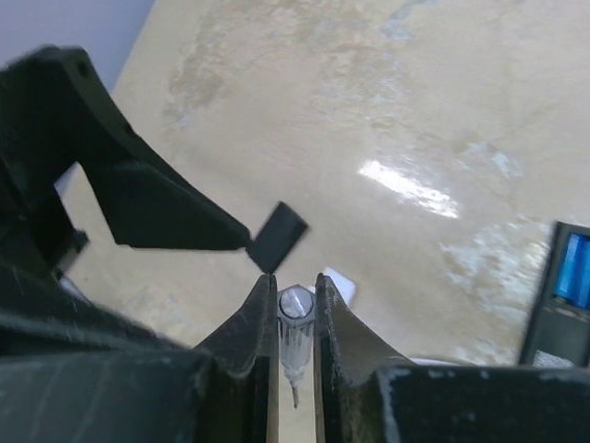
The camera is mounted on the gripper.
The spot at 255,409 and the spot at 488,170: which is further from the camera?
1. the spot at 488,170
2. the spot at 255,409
1. the spot at 488,170
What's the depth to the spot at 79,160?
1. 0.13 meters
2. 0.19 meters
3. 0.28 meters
2. 0.19 meters
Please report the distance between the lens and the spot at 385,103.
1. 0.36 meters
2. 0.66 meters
1. 0.36 meters
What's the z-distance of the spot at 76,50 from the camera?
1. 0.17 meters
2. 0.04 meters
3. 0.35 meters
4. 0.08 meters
1. 0.17 meters
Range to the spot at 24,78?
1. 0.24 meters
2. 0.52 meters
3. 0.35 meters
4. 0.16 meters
4. 0.16 meters
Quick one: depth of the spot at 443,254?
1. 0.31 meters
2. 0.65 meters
1. 0.31 meters
